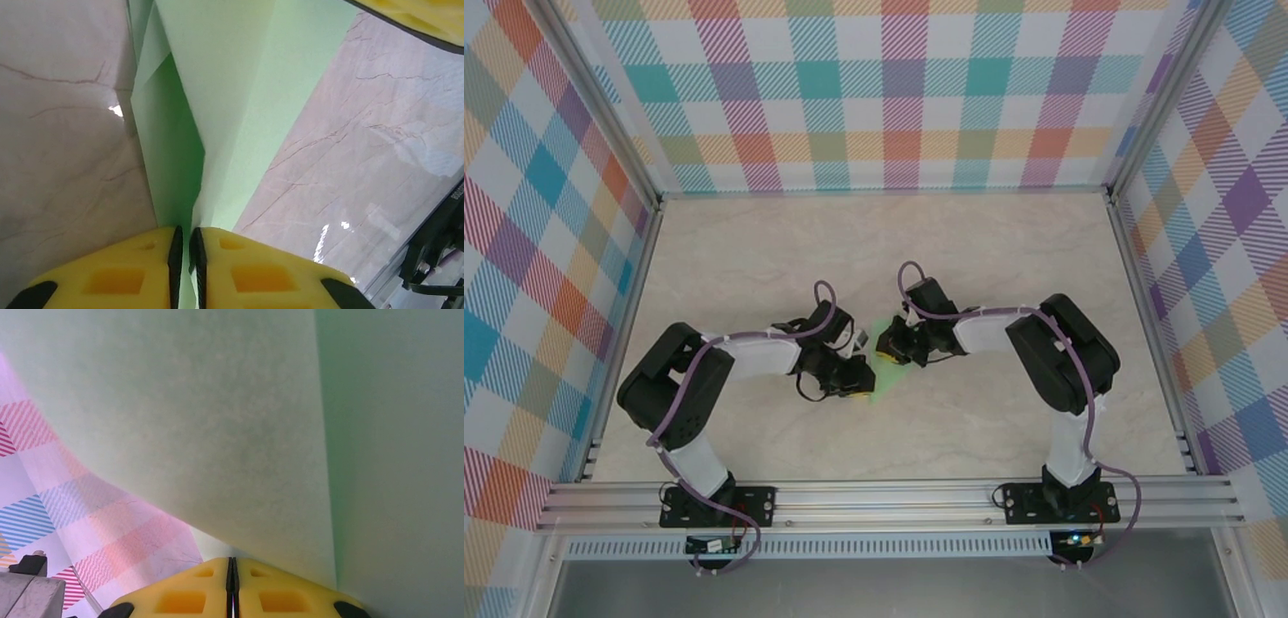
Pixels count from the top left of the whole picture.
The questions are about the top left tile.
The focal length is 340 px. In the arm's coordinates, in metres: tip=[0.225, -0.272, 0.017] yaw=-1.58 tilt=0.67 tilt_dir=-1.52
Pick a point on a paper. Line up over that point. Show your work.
Paper: pixel (223, 35)
Where the gripper would land: (186, 244)
Offset right in the image: about 0.012 m
Offset up in the image: about 0.054 m
Image right, in the arm's axes = (cos(yaw), sin(yaw)) = (cos(-1.58), sin(-1.58)) = (-0.009, -1.000)
Image up, in the arm's axes = (-sin(yaw), cos(yaw)) = (1.000, -0.009)
Move = offset right * image right + offset up * image up = 0.012 * (-0.009, -1.000) + 0.054 * (1.000, -0.009) = (0.054, -0.012) m
Goal = tip + move = (0.225, -0.272) + (0.054, -0.012) = (0.279, -0.284) m
Length of the move = sqrt(0.054^2 + (-0.012)^2) = 0.055 m
Lined up before moving (within 0.02 m)? 0.055 >= 0.02, so no
